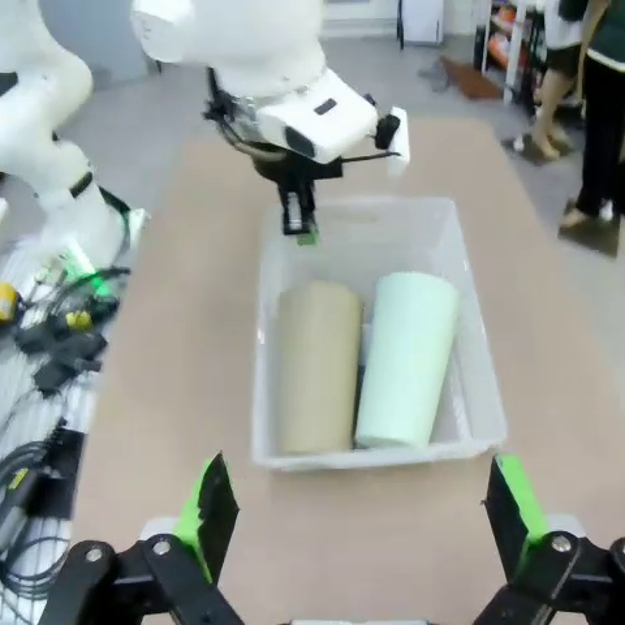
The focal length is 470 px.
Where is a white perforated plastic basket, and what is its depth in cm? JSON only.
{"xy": [374, 237], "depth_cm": 55.4}
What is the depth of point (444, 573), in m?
0.37
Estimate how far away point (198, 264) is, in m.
0.60
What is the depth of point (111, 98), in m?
3.00
